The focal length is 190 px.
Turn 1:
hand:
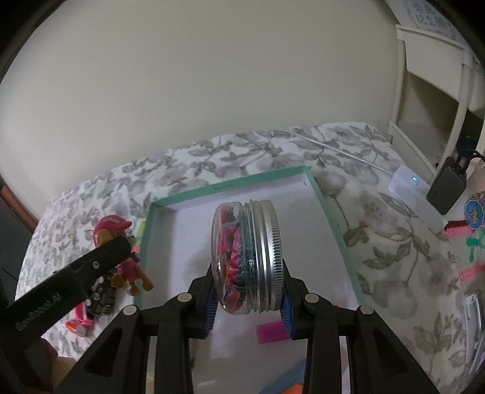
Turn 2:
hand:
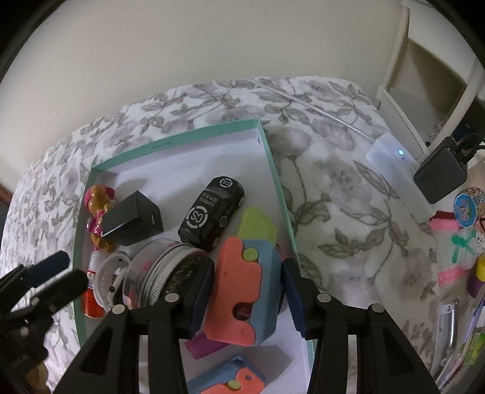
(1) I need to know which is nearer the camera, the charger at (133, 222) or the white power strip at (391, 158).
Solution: charger
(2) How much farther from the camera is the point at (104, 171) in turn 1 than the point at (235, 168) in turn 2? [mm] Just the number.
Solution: 276
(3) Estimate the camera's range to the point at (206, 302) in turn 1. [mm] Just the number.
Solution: 77
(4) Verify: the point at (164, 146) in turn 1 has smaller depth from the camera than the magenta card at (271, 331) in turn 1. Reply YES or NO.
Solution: NO
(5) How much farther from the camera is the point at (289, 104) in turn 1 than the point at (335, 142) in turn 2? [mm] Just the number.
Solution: 140
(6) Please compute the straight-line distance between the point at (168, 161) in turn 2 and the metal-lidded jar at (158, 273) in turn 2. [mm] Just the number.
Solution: 156
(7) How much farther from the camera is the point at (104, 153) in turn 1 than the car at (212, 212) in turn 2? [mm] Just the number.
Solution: 279
